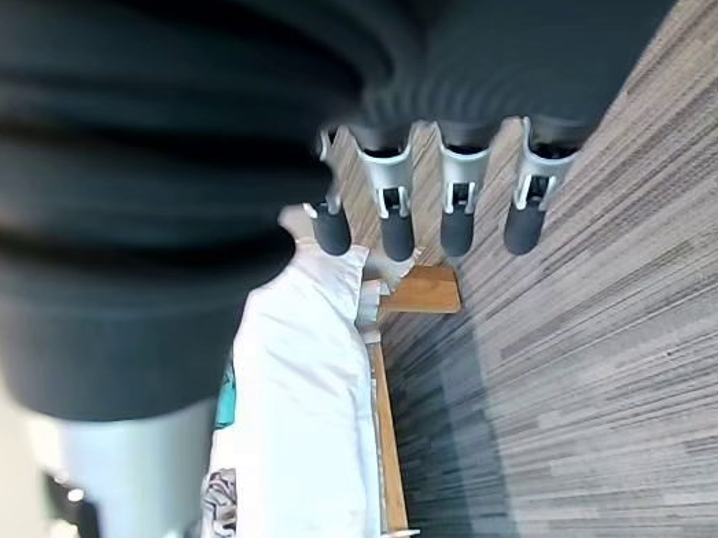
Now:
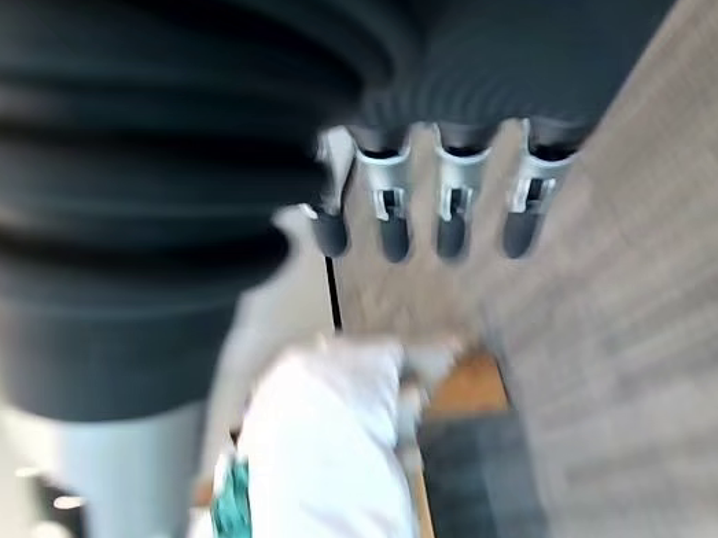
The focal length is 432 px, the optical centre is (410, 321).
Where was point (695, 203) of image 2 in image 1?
hidden
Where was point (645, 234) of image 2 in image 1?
hidden
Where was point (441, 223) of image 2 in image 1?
on the gripper
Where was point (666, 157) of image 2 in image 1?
hidden
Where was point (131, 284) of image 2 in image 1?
on the gripper
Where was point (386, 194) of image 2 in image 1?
on the gripper
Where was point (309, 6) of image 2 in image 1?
on the gripper
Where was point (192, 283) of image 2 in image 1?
on the gripper
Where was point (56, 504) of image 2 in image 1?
on the gripper
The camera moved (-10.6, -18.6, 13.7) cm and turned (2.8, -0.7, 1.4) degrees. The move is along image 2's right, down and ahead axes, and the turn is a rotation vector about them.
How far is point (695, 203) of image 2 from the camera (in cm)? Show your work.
Same point in image 1: hidden, so can't triangulate
Depth by eye ≈ 63.3 cm
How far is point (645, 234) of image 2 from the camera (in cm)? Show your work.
Same point in image 1: hidden, so can't triangulate
Depth by eye ≈ 70.0 cm
